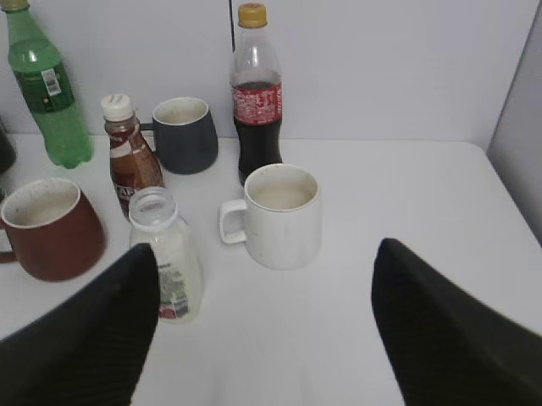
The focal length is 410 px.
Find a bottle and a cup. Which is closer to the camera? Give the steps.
Bottle: pixel (35, 61), depth ≈ 52.0 cm
Cup: pixel (281, 211), depth ≈ 41.0 cm
Comparison: 41.0 < 52.0
Closer: cup
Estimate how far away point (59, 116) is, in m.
0.565
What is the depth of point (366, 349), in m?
0.383
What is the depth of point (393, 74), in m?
0.587
